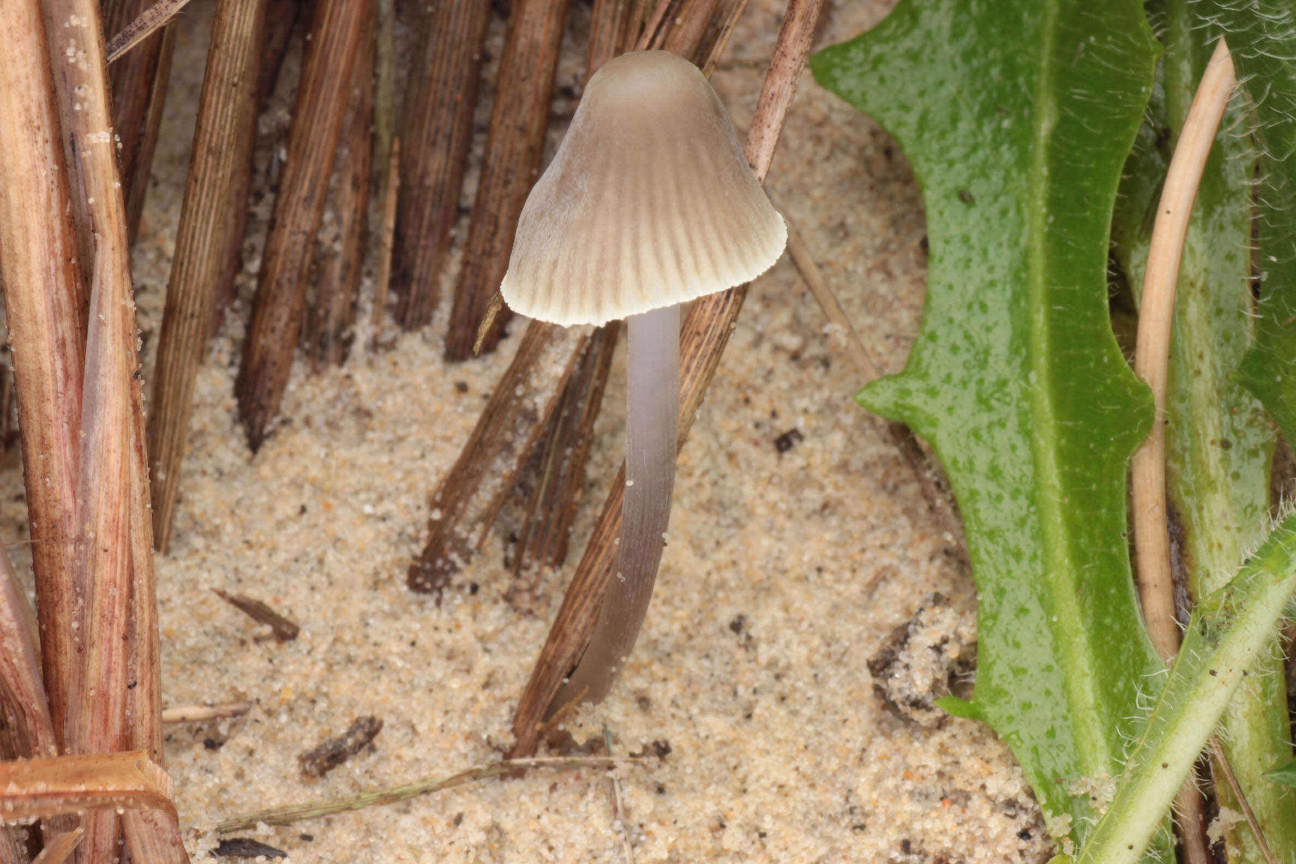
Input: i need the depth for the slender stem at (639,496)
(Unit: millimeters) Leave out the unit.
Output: 89
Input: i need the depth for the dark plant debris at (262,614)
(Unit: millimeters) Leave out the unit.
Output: 100
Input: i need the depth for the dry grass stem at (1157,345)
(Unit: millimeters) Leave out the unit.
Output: 96
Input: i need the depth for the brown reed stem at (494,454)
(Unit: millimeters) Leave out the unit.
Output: 104
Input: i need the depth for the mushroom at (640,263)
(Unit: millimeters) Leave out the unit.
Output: 78
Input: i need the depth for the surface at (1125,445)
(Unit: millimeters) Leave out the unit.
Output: 94
